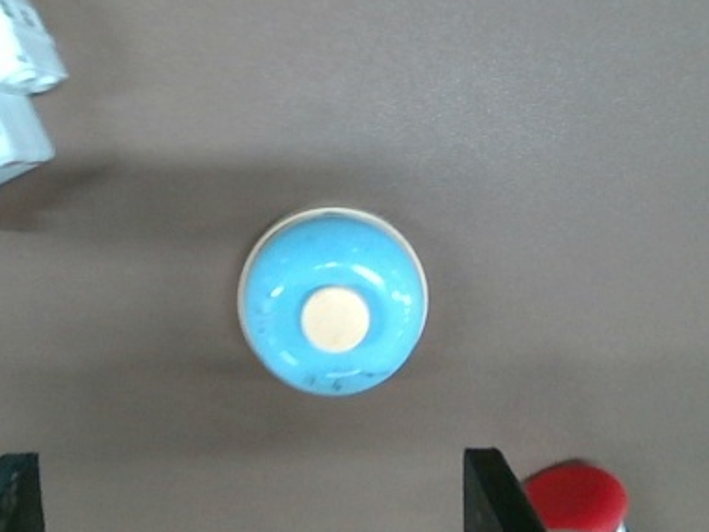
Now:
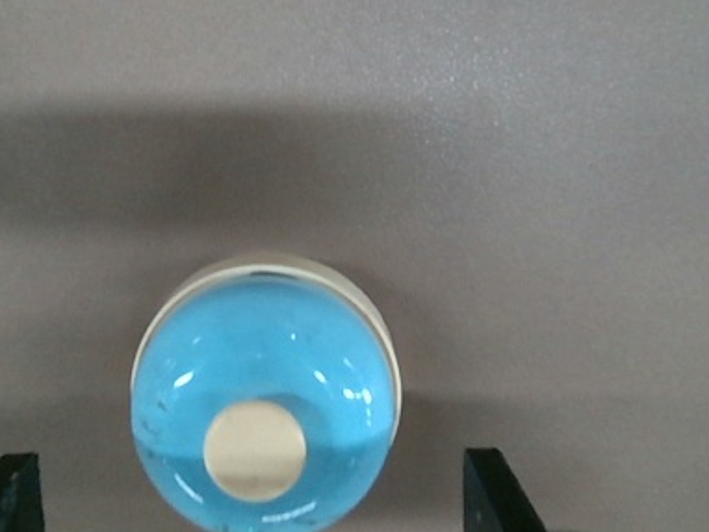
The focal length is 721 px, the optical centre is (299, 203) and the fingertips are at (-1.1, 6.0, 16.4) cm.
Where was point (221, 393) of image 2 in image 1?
[310, 284]
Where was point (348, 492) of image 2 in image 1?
[395, 355]
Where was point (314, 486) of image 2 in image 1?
[374, 346]
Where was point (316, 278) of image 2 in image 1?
[372, 219]
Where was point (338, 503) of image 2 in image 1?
[389, 361]
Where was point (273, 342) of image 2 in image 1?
[345, 251]
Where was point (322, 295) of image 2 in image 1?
[377, 228]
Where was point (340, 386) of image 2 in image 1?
[391, 288]
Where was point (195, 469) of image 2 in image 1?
[294, 334]
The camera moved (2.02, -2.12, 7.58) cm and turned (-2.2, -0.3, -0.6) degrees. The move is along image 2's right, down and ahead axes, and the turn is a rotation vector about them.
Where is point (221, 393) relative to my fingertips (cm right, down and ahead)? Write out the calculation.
In image 1: (310, 284)
Lens distortion: small
With the camera's turn undone = (310, 284) rotated by (2.2, 0.3, 0.6) degrees = (313, 256)
Parallax in y = 256 - 393 = -137 px
Pixels from centre = 256 - 203 = 53 px
Depth = (focal length * move down - pixels from centre * move ahead) / parallax = (721 * (-2.12) - 53 * 7.58) / (-137) = (-1528.52 - 401.74) / (-137) = -1930.26 / (-137) = 14.1 cm
Right of the camera = (x - centre x) * depth / focal length = (221 - 299) * 14.1 / 721 = -1.5 cm
Down from the camera = (y - centre y) * depth / focal length = (393 - 203) * 14.1 / 721 = 3.7 cm
Offset = (right, down, depth) - fingertips = (-1.5, 3.7, 14.1) - (-1.1, 6.0, 16.4) = (-0.4, -2.3, -2.3) cm
Is that point where the fingertips would close? no
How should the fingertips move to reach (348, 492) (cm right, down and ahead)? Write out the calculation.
In image 1: (395, 355)
Lens distortion: small
With the camera's turn undone = (395, 355) rotated by (2.2, 0.3, 0.6) degrees = (397, 327)
Parallax in y = 327 - 492 = -165 px
Pixels from centre = 327 - 203 = 124 px
Depth = (focal length * move down - pixels from centre * move ahead) / parallax = (721 * (-2.12) - 124 * 7.58) / (-165) = (-1528.52 - 939.92) / (-165) = -2468.44 / (-165) = 15.0 cm
Right of the camera = (x - centre x) * depth / focal length = (348 - 299) * 15.0 / 721 = 1.0 cm
Down from the camera = (y - centre y) * depth / focal length = (492 - 203) * 15.0 / 721 = 6.0 cm
Offset = (right, down, depth) - fingertips = (1.0, 6.0, 15.0) - (-1.1, 6.0, 16.4) = (2.1, 0.0, -1.4) cm
Is that point where the fingertips would close? maybe
